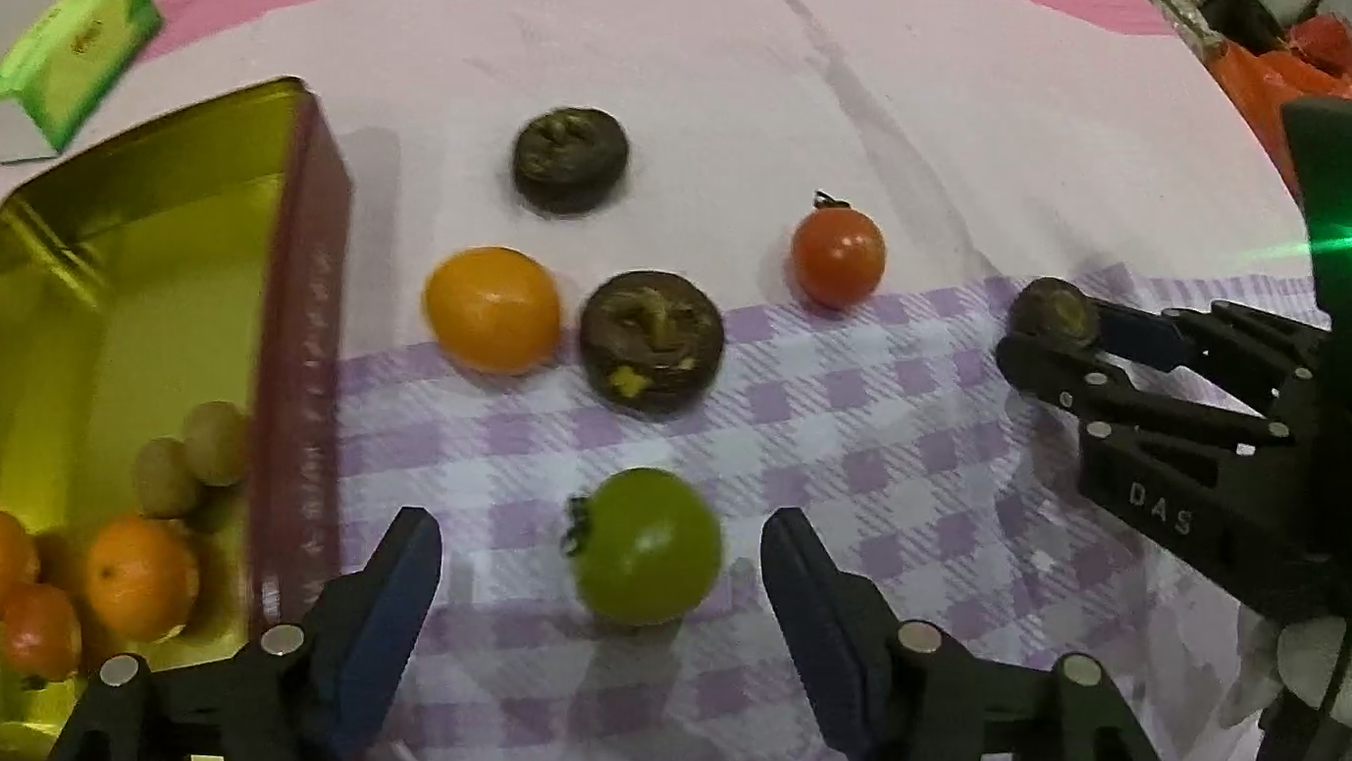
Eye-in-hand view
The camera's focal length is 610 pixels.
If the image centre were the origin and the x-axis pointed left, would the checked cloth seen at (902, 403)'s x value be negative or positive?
negative
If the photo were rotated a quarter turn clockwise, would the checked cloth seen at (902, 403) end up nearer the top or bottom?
bottom
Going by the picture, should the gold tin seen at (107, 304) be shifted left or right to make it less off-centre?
right
